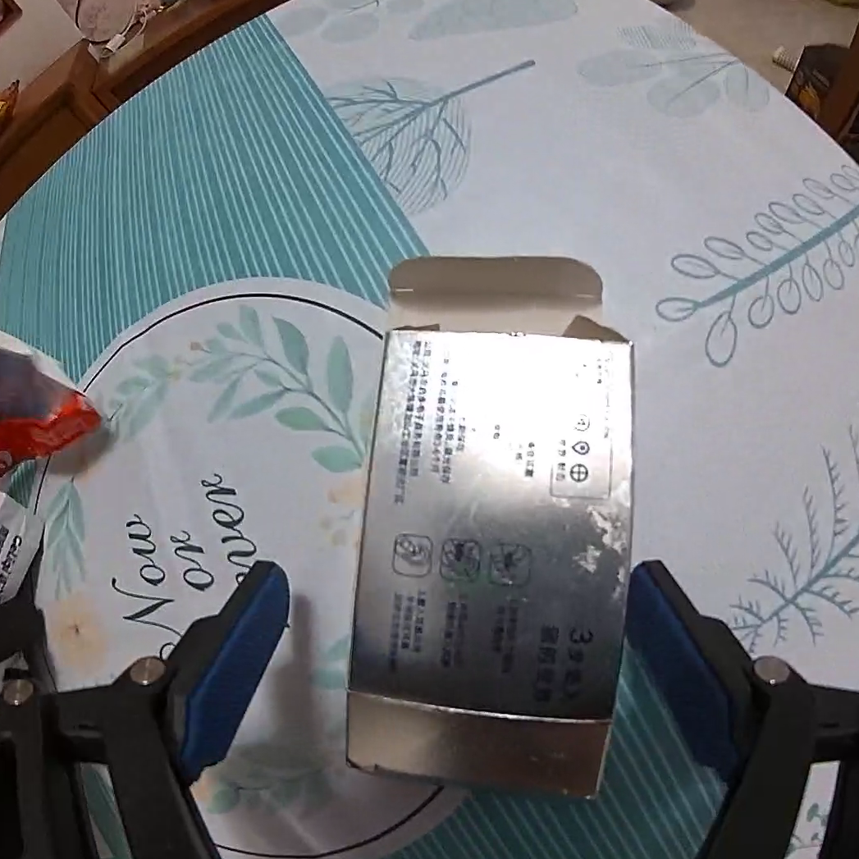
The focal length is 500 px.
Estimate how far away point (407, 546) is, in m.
0.108
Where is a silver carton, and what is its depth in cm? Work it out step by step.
Location: (498, 511)
Endpoints: (361, 545), (628, 571)
Size in the image = √((628 - 361)² + (571 - 545)²) = 268 px
Physical size ≈ 5.9 cm
Distance = focal length × physical size / size in the image = 500 × 5.9 / 268 = 11.0 cm
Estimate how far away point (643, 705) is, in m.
0.109
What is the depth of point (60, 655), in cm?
13.5
